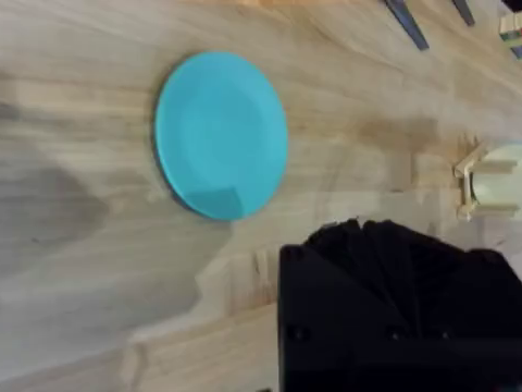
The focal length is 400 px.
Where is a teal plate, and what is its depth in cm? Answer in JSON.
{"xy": [221, 129], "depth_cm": 28.0}
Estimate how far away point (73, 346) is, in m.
0.222
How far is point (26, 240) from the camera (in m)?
0.203
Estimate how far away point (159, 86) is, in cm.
25.0
